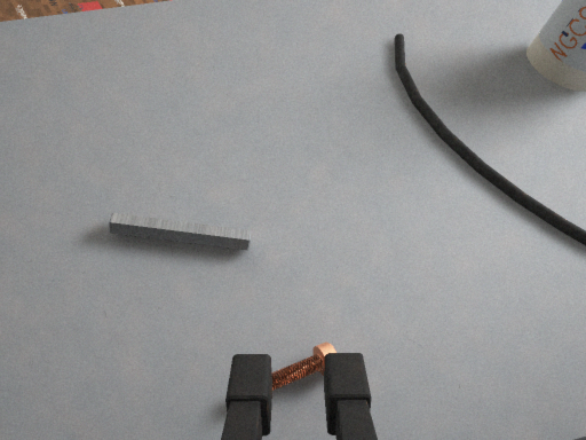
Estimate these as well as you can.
How far are the surface at (140, 301) and the bolt near (302, 367) from each other, in inches?
Answer:
The distance is about 2.6 inches.
distance camera the bolt near (302, 367)
(in inches)
Answer:
6.1 inches or so.
between the surface at (85, 76) and the surface at (109, 9) which is further from camera
Answer:
Probably the surface at (109, 9).
From where this photo was taken, how far away is the surface at (76, 117), in inches?
Answer:
8.1 inches.
